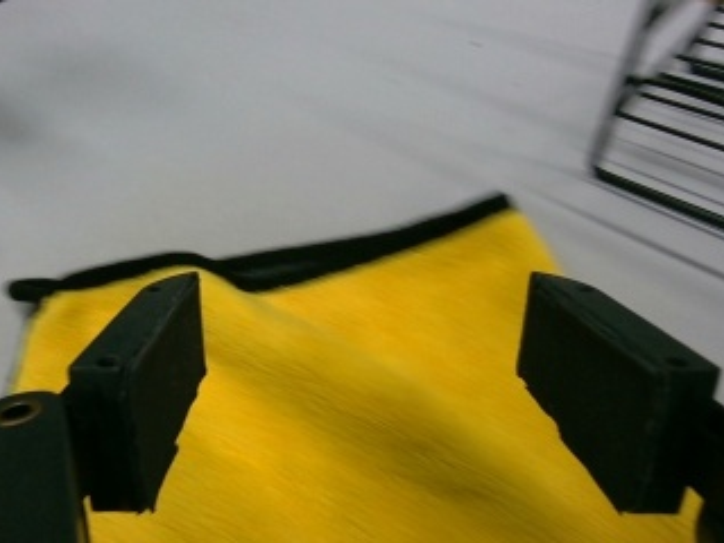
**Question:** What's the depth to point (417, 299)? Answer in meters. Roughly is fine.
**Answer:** 0.19

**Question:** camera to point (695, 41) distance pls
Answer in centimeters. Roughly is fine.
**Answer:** 29

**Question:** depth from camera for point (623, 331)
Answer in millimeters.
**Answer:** 77

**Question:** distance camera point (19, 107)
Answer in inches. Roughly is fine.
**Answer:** 12

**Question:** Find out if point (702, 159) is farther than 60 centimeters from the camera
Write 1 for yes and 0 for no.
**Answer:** 0

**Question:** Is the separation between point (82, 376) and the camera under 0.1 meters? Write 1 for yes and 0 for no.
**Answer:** 1

